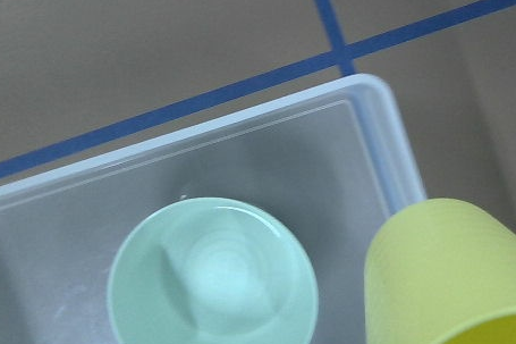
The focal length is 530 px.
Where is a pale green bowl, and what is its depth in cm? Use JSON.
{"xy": [213, 288], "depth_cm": 35.6}
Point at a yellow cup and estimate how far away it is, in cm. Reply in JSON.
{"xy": [463, 295], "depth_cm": 13.4}
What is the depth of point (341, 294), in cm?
35.9
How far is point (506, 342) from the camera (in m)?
0.177
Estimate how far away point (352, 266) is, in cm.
35.8
